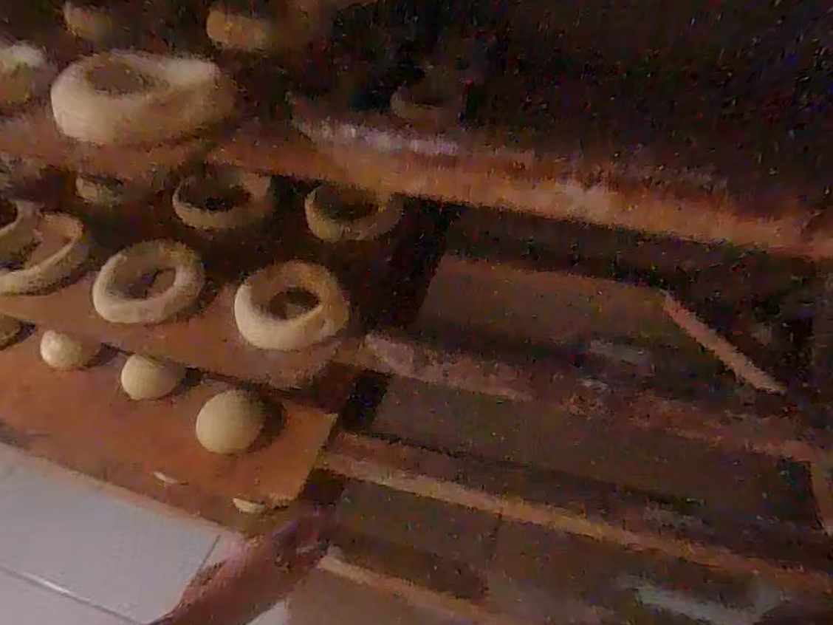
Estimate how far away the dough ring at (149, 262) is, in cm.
36.5
